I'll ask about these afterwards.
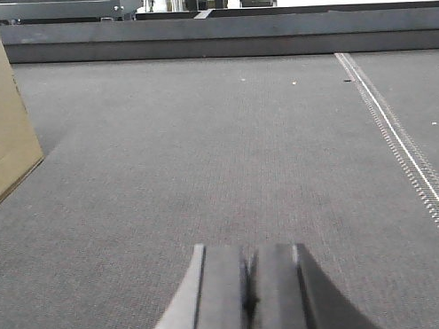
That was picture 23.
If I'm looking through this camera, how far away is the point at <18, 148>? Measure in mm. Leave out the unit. 487
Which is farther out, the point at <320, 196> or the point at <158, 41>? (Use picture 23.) point at <158, 41>
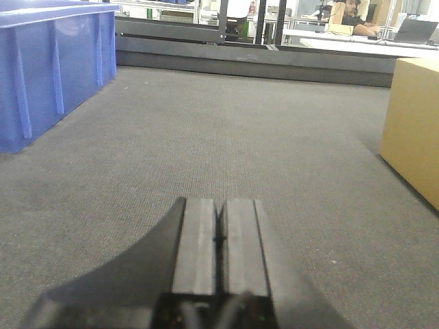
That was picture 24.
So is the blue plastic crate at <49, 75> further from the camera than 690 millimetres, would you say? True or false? False.
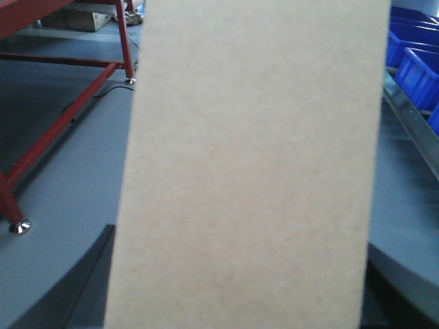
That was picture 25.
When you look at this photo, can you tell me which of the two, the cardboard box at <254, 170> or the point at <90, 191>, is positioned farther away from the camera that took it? point at <90, 191>
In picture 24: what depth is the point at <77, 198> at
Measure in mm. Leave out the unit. 355
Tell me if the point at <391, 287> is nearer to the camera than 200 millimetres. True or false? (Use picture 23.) False.
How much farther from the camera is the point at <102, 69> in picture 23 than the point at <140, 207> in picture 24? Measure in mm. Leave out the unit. 555
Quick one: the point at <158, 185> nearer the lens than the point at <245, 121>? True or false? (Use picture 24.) True.
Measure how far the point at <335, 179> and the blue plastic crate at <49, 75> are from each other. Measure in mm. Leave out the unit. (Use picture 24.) 425
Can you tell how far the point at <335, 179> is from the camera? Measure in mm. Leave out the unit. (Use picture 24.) 442
